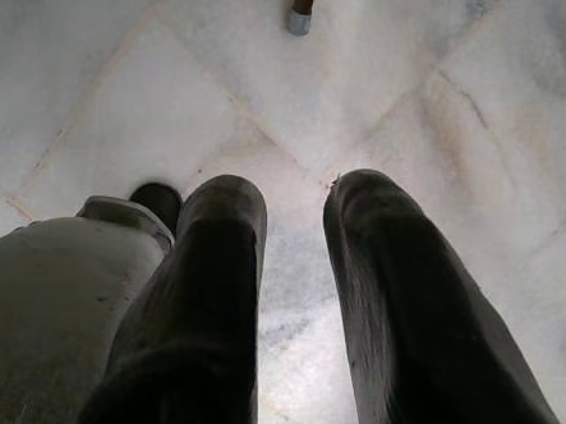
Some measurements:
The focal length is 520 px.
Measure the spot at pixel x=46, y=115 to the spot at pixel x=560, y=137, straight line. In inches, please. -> The real-world distance between the spot at pixel x=46, y=115 and the spot at pixel x=560, y=137 is approximately 25.5 in.
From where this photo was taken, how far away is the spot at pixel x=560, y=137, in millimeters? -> The spot at pixel x=560, y=137 is at a depth of 693 mm.
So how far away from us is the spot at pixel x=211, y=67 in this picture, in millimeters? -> Relative to the camera, the spot at pixel x=211, y=67 sits at a depth of 605 mm.
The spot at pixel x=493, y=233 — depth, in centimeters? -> The spot at pixel x=493, y=233 lies at roughly 69.2 cm from the camera.
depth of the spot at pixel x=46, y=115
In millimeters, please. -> The spot at pixel x=46, y=115 has a depth from the camera of 578 mm.
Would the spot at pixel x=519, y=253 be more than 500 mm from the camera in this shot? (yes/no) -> Yes
